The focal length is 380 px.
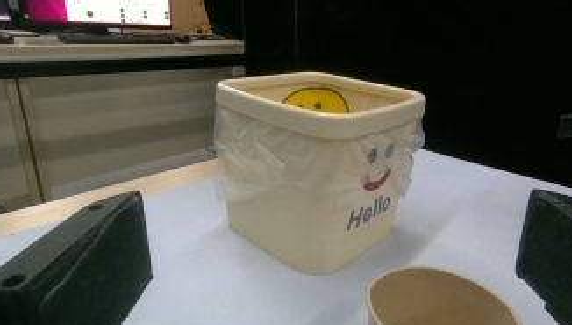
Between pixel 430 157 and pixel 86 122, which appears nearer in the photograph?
pixel 430 157

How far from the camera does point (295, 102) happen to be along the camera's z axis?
0.450 meters

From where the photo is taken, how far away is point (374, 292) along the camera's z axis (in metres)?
0.202

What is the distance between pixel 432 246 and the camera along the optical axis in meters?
0.384

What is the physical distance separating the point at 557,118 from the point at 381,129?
93.5 centimetres

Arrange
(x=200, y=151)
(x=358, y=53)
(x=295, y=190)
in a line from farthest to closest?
(x=200, y=151) > (x=358, y=53) > (x=295, y=190)

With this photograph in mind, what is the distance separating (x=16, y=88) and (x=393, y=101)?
1.342 metres

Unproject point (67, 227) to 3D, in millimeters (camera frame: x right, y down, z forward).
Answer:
(-41, 12, 72)

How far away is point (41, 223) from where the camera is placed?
1.411 ft

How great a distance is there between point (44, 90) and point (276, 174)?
52.54 inches

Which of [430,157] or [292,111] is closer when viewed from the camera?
[292,111]

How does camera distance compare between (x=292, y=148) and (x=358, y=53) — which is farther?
(x=358, y=53)

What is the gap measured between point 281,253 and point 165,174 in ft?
0.974

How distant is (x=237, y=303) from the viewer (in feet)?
0.969

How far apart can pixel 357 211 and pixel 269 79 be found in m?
0.174

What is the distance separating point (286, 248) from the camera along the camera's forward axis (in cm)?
34.0

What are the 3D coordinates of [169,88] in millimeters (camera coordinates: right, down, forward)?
(-495, -312, 1646)

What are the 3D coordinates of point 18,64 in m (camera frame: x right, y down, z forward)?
(-0.620, -0.227, 0.902)

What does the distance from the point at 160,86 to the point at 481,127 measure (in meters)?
1.232

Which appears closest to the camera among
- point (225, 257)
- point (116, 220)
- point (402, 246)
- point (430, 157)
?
point (116, 220)

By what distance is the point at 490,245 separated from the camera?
1.283 feet

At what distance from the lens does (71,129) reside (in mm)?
1425

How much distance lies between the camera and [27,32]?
4.889ft
